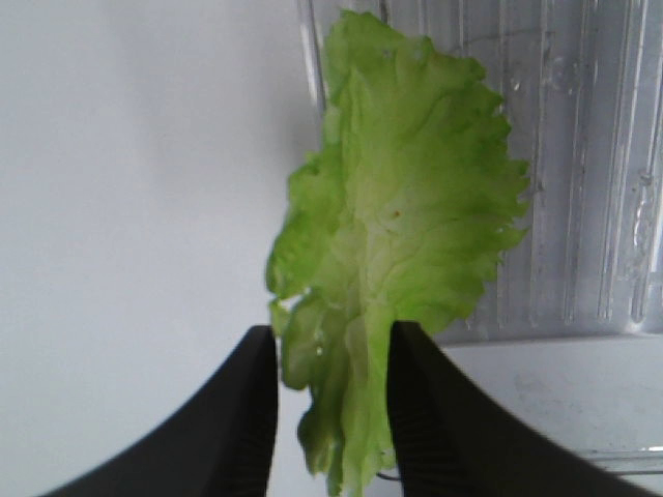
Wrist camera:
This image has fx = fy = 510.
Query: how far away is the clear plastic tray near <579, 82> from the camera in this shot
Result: Approx. 15.2 cm
